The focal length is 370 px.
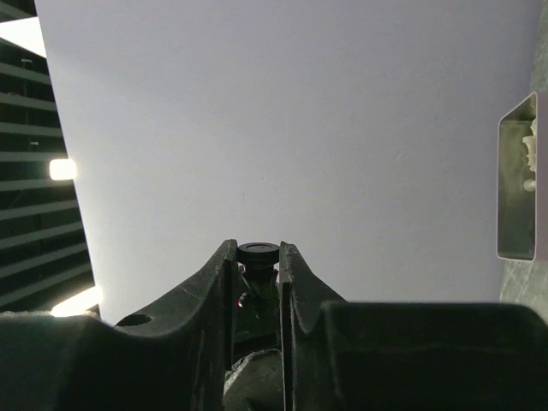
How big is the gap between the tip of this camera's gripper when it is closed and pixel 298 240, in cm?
54.6

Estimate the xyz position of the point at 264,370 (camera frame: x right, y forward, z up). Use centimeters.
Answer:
(-0.4, 14.6, -6.5)

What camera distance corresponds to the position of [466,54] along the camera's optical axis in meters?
0.562

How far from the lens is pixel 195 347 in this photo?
6.3cm

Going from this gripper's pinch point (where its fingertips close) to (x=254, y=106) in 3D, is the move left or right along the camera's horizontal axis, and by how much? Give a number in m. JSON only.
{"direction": "left", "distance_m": 0.030}

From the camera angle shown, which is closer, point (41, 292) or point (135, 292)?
point (135, 292)

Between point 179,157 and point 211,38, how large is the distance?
22.3cm

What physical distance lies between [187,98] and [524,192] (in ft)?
1.852

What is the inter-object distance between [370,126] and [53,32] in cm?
64.3

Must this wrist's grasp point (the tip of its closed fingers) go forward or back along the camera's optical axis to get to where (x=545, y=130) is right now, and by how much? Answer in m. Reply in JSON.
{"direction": "forward", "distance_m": 0.243}

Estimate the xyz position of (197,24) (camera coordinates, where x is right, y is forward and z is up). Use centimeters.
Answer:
(-13.6, 65.3, 32.0)

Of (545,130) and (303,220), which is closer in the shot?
(545,130)

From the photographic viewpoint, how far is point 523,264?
52.8 centimetres

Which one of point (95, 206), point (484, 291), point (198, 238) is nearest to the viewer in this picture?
point (484, 291)

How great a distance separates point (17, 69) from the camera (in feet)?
6.722

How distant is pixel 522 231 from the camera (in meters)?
0.492

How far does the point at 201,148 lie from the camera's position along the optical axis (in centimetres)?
70.0

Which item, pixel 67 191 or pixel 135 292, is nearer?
pixel 135 292

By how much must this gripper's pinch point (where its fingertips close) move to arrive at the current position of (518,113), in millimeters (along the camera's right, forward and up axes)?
(321, 324, 137)

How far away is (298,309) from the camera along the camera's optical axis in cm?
7.7

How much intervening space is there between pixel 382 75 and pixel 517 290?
15.31 inches

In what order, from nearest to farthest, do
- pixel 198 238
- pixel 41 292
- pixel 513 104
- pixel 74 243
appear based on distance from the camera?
pixel 513 104
pixel 198 238
pixel 41 292
pixel 74 243

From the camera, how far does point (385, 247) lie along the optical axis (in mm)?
654

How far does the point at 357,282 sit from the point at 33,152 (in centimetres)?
220.5

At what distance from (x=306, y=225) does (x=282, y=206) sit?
5.6cm

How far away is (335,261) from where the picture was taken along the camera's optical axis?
0.682 metres

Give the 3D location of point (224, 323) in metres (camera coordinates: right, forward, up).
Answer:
(-0.013, 0.097, -0.031)
